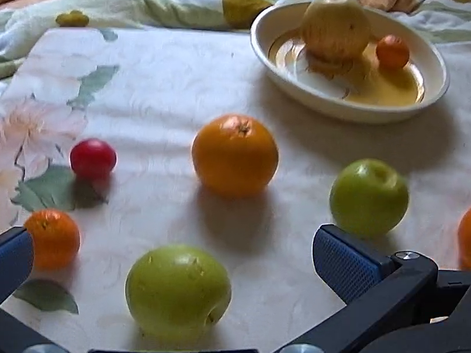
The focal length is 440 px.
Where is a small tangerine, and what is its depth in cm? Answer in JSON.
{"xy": [53, 238], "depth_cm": 23.5}
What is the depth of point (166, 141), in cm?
32.8
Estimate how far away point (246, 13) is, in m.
0.786
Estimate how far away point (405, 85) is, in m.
0.368
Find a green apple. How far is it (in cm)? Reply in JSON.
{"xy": [177, 291], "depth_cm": 19.2}
